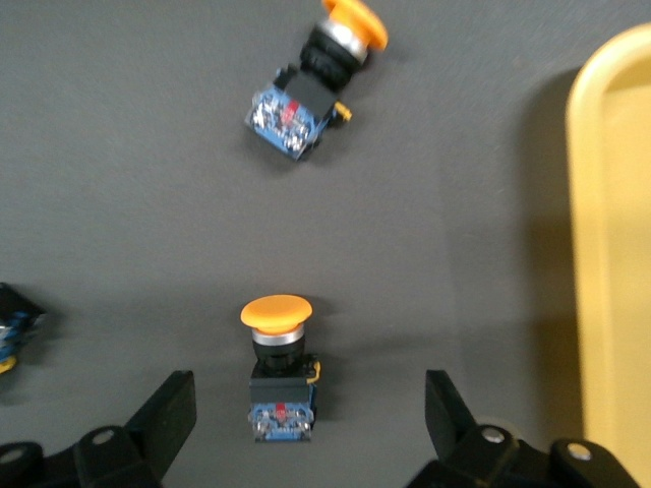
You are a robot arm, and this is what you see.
Let me know the length of the orange cap at pixel [275, 314].
=> 3.8 centimeters.
